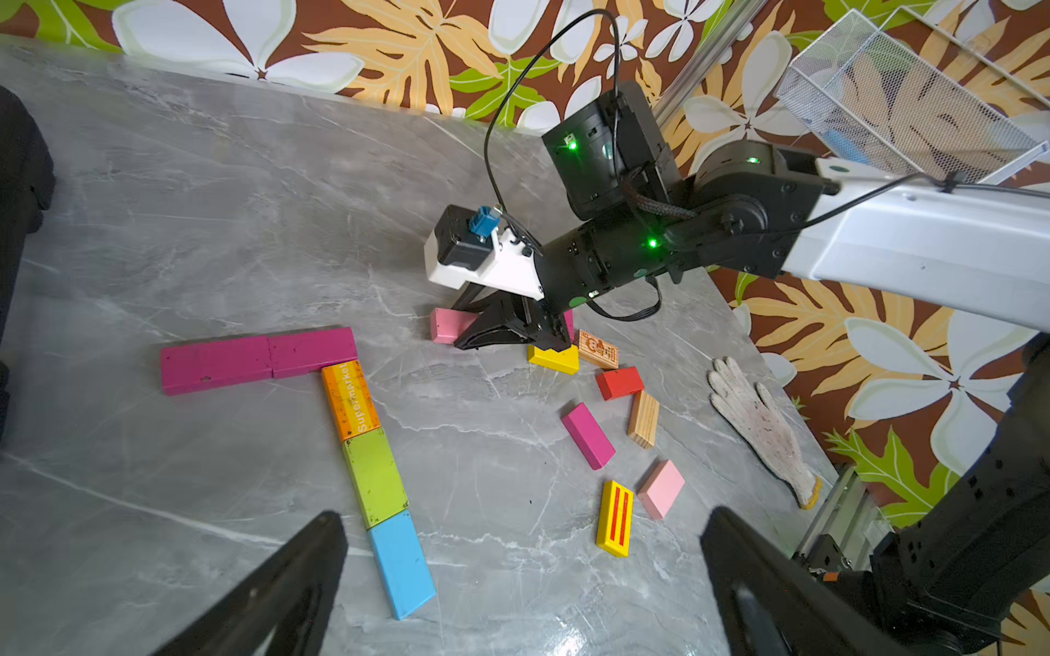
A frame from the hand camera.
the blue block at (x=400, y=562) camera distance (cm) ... 25.8
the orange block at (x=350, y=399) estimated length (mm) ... 57
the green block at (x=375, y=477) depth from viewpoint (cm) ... 27.4
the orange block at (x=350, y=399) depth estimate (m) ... 0.290
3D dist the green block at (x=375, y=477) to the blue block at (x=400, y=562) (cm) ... 5.8
